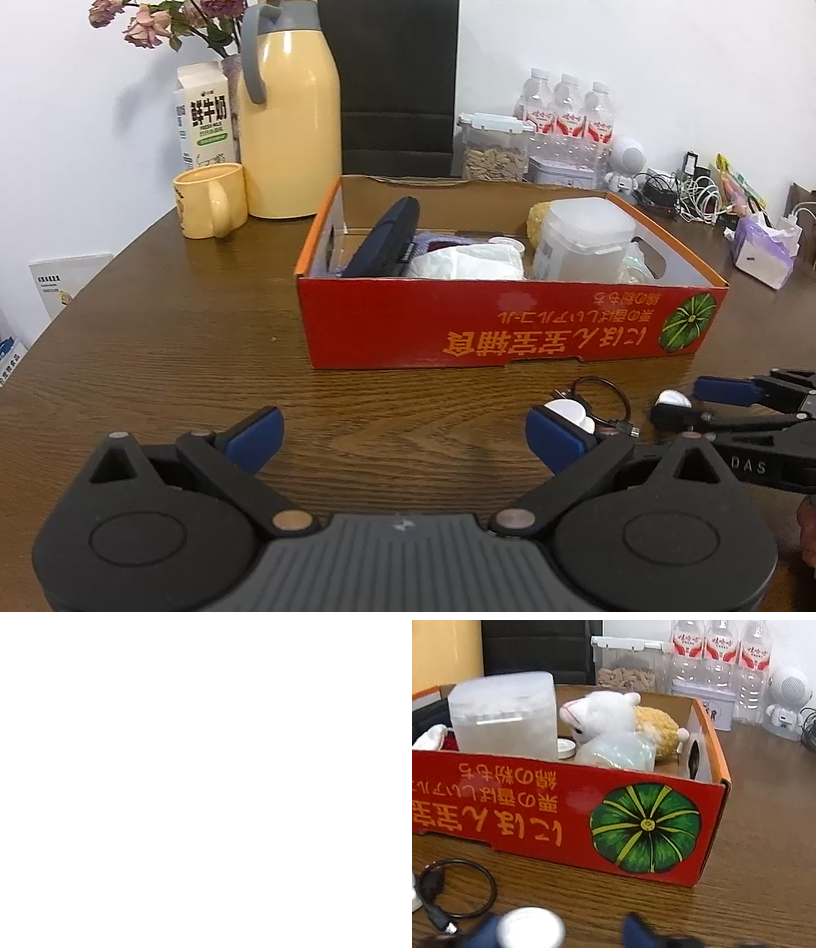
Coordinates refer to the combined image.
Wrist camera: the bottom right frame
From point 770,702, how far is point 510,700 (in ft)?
1.800

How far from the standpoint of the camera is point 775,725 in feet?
1.911

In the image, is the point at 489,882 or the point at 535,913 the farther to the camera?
the point at 489,882

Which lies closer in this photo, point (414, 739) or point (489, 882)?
point (489, 882)

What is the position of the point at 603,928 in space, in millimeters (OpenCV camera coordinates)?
(-4, 73, 161)

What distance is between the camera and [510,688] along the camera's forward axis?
0.190 meters

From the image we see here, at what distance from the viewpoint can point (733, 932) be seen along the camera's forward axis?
6.49 inches

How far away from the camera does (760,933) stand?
16.5cm

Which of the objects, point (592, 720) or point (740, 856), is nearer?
point (740, 856)

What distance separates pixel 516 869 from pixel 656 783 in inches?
3.91

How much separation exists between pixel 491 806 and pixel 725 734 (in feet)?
1.362

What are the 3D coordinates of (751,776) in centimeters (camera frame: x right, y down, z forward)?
(15.9, -1.3, 36.9)

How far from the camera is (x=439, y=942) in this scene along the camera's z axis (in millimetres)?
76

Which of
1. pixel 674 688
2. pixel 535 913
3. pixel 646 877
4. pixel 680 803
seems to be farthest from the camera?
pixel 674 688

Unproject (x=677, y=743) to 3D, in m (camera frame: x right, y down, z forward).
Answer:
(0.065, -0.042, 0.338)

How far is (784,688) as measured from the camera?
0.538 meters

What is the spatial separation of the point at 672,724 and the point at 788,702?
0.358m

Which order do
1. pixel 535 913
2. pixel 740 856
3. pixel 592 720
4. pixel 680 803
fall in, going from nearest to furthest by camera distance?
pixel 535 913 < pixel 680 803 < pixel 740 856 < pixel 592 720

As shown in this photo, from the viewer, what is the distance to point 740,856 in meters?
0.229

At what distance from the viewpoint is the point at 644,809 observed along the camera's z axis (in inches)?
6.78

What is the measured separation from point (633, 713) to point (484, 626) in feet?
1.493

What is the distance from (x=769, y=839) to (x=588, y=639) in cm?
43.3

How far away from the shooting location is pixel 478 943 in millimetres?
87
